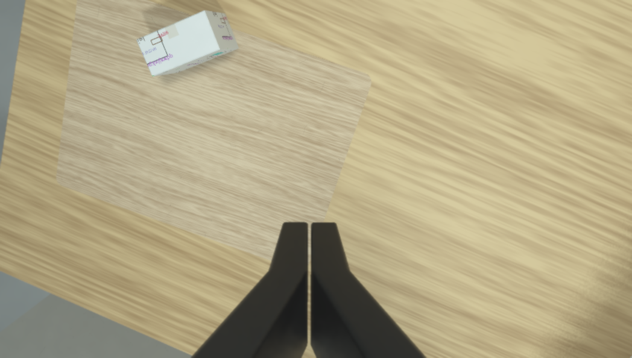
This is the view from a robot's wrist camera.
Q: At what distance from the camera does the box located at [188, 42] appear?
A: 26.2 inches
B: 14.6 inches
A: B
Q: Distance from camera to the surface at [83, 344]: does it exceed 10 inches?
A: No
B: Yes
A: B
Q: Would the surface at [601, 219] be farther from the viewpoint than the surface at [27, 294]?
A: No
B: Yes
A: A
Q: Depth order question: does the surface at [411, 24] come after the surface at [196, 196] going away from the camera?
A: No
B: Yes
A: A
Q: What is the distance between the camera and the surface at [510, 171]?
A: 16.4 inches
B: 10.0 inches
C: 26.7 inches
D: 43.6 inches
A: A
